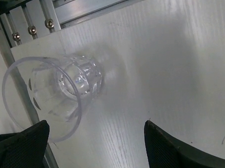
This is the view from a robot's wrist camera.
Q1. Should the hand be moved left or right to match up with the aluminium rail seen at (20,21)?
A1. left

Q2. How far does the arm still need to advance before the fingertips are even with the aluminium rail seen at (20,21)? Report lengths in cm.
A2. 17.4

